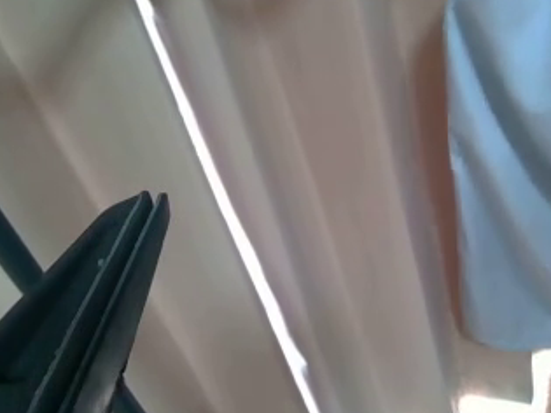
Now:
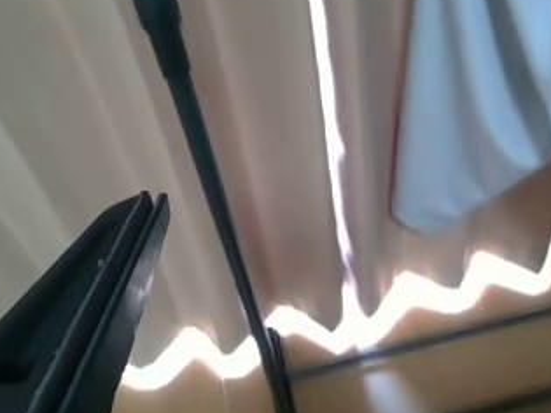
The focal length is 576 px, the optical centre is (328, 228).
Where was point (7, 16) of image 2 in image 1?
out of view
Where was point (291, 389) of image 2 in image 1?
out of view
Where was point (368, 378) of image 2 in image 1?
out of view
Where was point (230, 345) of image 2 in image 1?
out of view
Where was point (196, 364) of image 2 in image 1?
out of view
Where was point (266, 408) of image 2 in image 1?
out of view
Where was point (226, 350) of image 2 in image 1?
out of view
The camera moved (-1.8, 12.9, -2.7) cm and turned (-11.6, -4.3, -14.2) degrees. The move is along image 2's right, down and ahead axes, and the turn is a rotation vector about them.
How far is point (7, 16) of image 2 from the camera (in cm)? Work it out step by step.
In image 1: out of view, so can't triangulate
Depth ≈ 61.1 cm
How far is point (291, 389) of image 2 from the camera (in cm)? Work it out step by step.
In image 1: out of view, so can't triangulate
Depth ≈ 113.7 cm
